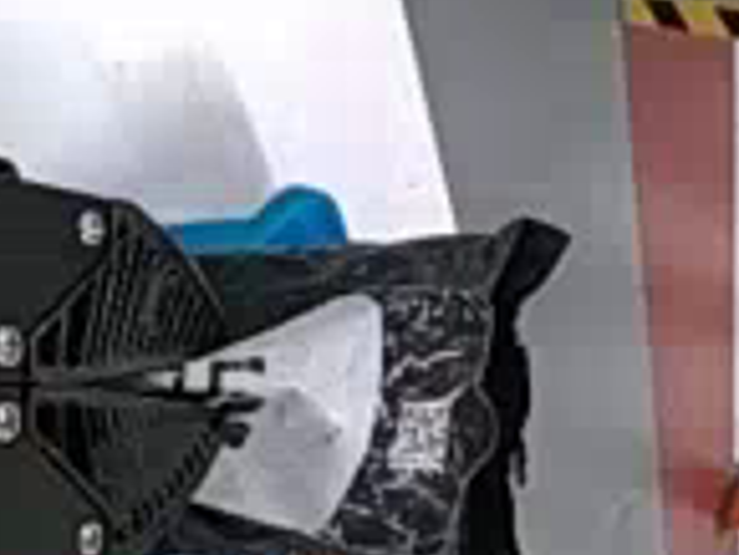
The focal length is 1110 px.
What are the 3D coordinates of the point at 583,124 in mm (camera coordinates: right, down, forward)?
(528, -373, 2693)

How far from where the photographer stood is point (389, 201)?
688 mm

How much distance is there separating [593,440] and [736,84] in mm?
1330

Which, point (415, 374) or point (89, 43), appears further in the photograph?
point (89, 43)

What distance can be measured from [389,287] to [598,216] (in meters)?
2.647

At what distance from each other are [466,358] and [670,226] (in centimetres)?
323.4

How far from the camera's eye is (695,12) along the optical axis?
2.591m

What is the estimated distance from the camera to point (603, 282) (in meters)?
3.057

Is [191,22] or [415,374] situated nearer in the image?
[415,374]

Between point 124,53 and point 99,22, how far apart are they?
0.72 inches

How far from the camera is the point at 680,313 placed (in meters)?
3.686

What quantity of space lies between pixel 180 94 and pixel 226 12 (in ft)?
0.149

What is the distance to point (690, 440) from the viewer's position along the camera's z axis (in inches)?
164.16

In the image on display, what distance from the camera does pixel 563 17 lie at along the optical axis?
97.75 inches

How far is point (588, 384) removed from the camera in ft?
10.282

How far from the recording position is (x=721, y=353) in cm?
425.9

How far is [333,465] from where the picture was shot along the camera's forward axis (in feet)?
1.031

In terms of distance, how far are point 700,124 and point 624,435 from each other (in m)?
1.029

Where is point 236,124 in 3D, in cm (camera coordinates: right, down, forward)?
(-6.1, -7.3, 56.4)

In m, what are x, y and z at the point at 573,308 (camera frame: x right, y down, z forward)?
(0.547, 0.081, 2.910)
